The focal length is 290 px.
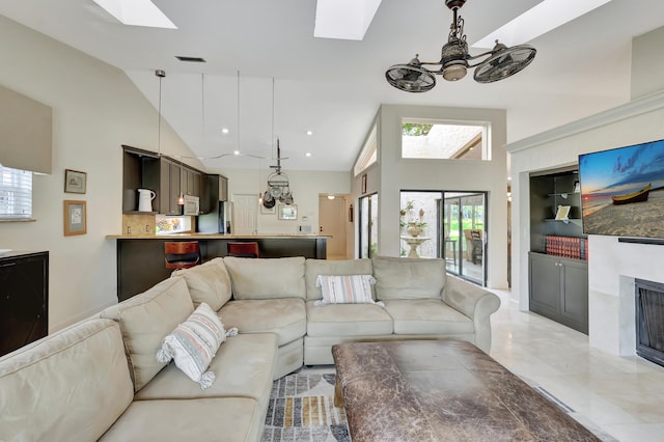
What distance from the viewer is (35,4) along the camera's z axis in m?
2.74

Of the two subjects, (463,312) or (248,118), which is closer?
(463,312)

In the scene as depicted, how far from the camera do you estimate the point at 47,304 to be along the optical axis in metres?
2.77

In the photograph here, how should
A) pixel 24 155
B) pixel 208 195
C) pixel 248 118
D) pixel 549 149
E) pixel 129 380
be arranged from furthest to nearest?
1. pixel 208 195
2. pixel 248 118
3. pixel 549 149
4. pixel 24 155
5. pixel 129 380

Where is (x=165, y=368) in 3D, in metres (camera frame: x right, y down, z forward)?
(-0.96, 0.86, 1.67)

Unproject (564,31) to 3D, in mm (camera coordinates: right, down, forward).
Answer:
(2319, -1885, 2865)

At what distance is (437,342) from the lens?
2.07 metres

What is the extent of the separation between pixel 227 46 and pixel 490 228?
5.10 meters

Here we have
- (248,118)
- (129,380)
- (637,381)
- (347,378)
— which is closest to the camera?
(129,380)

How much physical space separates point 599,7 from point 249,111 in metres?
5.06

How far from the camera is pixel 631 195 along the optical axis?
2650 mm

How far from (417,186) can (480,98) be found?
177 centimetres

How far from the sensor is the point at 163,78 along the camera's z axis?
4707 mm

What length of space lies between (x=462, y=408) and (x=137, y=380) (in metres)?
1.60

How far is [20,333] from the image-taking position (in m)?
2.54

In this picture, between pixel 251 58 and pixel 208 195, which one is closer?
pixel 251 58

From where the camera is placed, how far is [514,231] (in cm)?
434

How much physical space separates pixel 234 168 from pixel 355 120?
4.01 metres

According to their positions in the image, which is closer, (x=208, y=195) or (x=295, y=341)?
(x=295, y=341)

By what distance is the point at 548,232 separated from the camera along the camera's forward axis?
419 centimetres

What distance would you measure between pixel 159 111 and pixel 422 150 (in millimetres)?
5077

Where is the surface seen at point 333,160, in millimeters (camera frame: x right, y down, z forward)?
(43, -1665, 7895)

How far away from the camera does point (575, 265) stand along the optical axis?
3.51 meters
